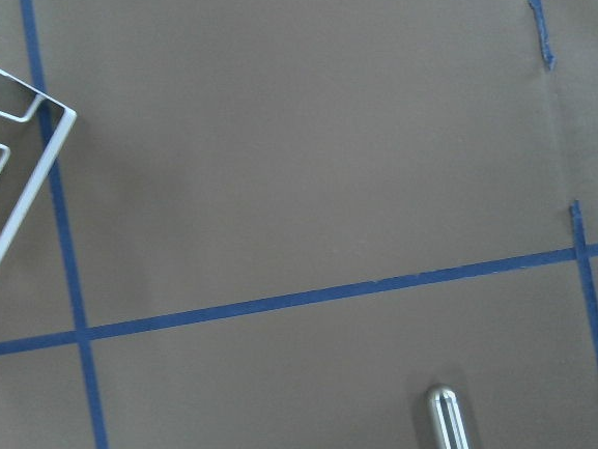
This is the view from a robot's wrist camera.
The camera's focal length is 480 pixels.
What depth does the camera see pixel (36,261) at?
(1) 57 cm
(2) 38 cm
2
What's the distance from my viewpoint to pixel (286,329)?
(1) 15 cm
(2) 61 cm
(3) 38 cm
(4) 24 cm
3
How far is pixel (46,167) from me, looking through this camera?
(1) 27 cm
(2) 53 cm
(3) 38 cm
3
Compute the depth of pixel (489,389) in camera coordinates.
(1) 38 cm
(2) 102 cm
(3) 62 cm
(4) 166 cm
1
